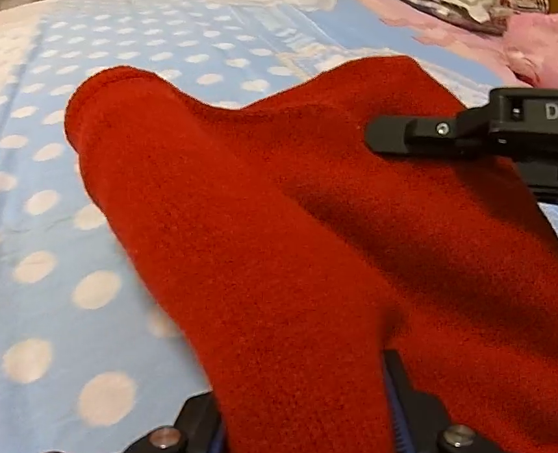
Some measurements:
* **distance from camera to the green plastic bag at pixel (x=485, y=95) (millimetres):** Not in frame.
* **the spot at (x=280, y=244) depth (from camera) (millimetres):** 108
* **the spot at (x=501, y=418)/the spot at (x=303, y=358) closer to camera:** spot at (x=303, y=358)
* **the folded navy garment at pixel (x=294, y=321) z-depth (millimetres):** No folded navy garment in view.
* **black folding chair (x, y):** Not visible.
